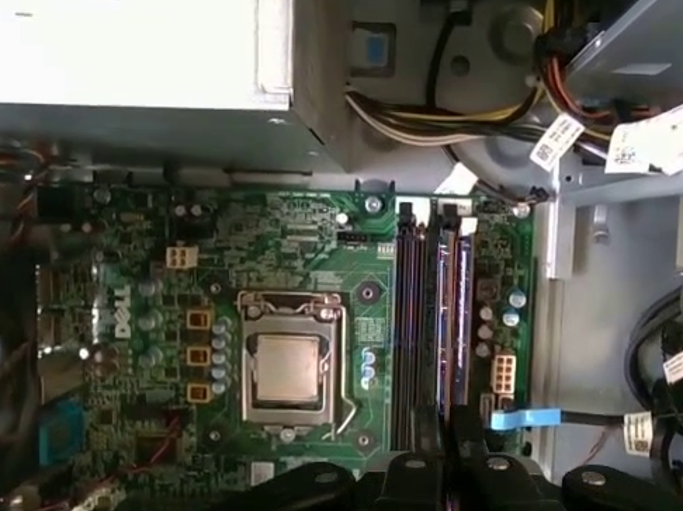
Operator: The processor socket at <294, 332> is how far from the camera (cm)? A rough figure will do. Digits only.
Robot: 27
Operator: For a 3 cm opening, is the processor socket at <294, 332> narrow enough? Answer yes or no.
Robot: no
